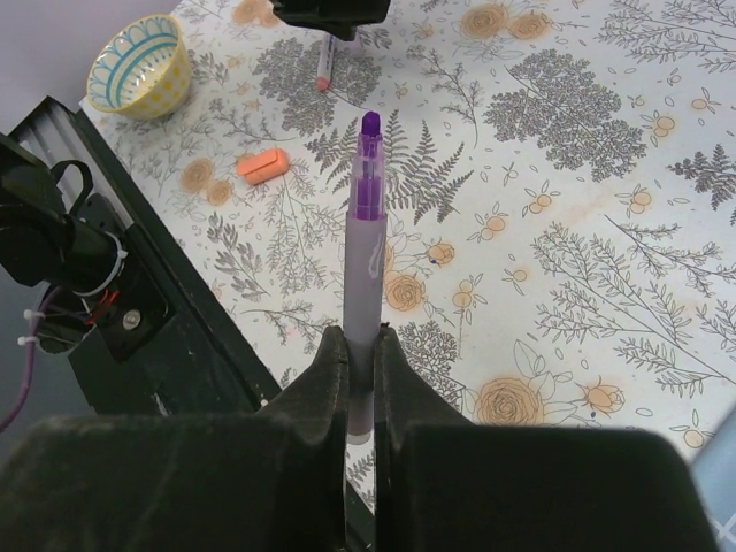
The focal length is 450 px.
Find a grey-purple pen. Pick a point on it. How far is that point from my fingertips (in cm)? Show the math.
Where the fingertips would meet: pixel (364, 339), depth ~ 14.9 cm
Grey-purple pen: pixel (366, 204), depth ~ 11.5 cm
Ahead = object depth - fingertip depth = 11.5 - 14.9 = -3.4 cm
Right of the fingertips ~ 0.1 cm
Down from the fingertips ~ -3.9 cm
Straight-line distance = sqrt(ahead**2 + right**2 + down**2) = sqrt((-3.4)**2 + 0.1**2 + (-3.9)**2) = 5.2 cm
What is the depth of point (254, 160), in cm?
40.2
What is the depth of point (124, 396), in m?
0.39
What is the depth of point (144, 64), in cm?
50.3
